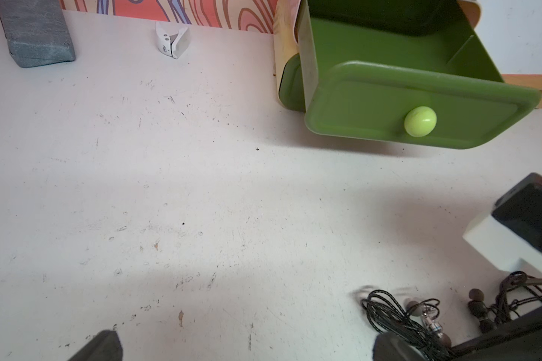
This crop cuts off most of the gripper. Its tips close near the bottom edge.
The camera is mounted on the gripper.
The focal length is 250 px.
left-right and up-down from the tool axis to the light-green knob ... Right 14 centimeters, then up 5 centimeters
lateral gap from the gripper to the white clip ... Left 12 centimeters
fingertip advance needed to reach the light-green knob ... 16 centimeters
